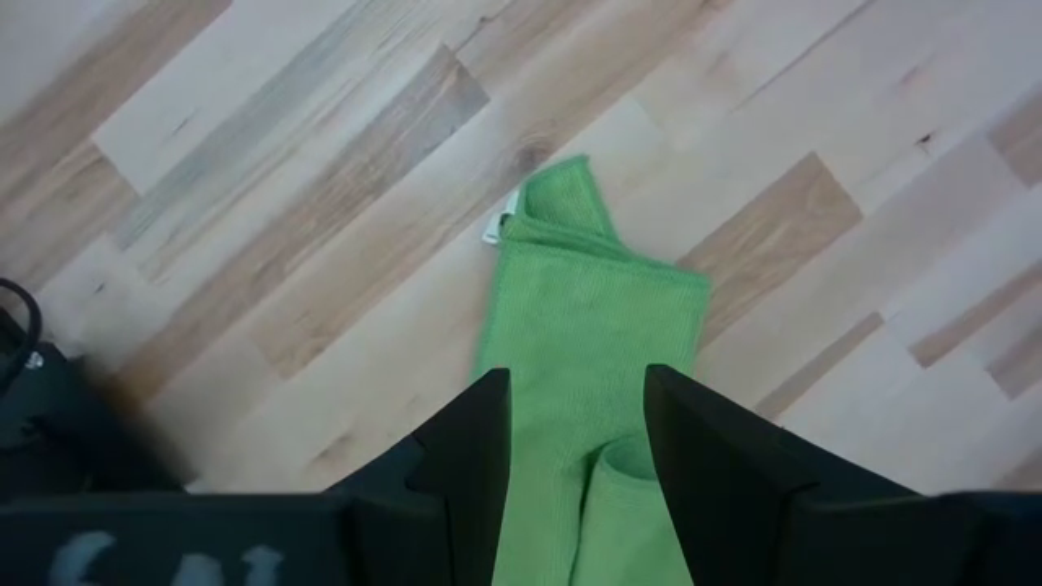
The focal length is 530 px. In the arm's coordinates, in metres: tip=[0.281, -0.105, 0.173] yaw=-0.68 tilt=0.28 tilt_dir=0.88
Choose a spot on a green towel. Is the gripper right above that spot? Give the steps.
Green towel: at (590, 341)
Where the gripper would land: (545, 314)
Gap right in the picture ≈ 0.024 m
Gap up in the picture ≈ -0.014 m
Picture right, in the arm's axes = (cos(yaw), sin(yaw)) = (cos(-0.68), sin(-0.68)) = (0.778, -0.629)
Picture up, in the arm's axes = (-sin(yaw), cos(yaw)) = (0.629, 0.778)
Move = gap right × picture right + gap up × picture up = 0.024 × (0.778, -0.629) + (-0.014) × (0.629, 0.778) = (0.010, -0.026) m
New position = tip + move = (0.281, -0.105) + (0.010, -0.026) = (0.291, -0.131) m
Distance to move = √(0.010² + (-0.026)²) = 0.028 m
Lined up (within 0.02 m)? 0.028 ≥ 0.02, so no
